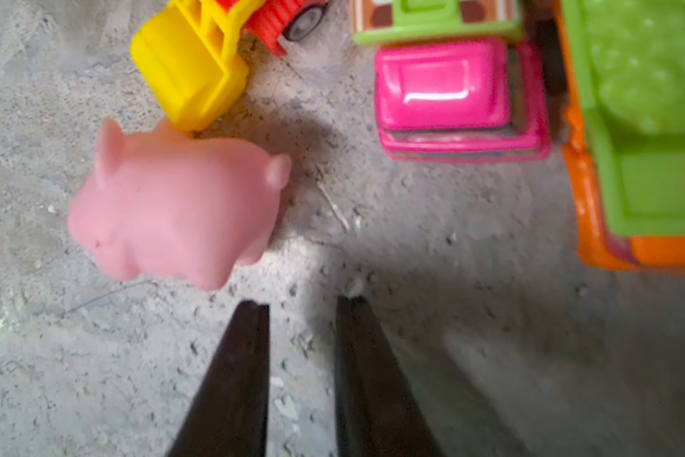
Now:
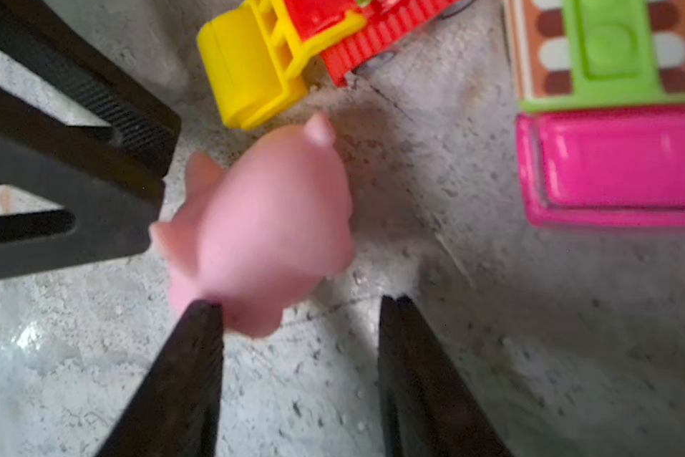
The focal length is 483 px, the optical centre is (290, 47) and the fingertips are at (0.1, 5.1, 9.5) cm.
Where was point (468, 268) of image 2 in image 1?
[344, 213]
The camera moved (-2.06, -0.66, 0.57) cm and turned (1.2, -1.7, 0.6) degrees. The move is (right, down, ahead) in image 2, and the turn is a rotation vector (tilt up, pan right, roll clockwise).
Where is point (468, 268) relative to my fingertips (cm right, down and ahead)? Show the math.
Same point in image 1: (344, 213)
Lens distortion: small
Without the rotation = (344, 213) rotated by (-1.2, 1.7, -0.6) degrees = (361, 224)
Shift in x = 361 − 468 = -107 px
Pixels from centre = 361 − 290 = 71 px
Depth = (focal length × move right − pixels from centre × move ahead) ÷ shift = (483 × (-2.06) − 71 × 0.57) ÷ (-107) = (-994.98 − 40.47) ÷ (-107) = -1035.45 ÷ (-107) = 9.7 cm
Right of the camera ≈ 3.6 cm
Down from the camera ≈ 4.2 cm
Offset = (right, down, depth) − fingertips = (3.6, 4.2, 9.7) − (0.1, 5.1, 9.5) = (3.5, -0.9, 0.2) cm
Between the fingers? maybe
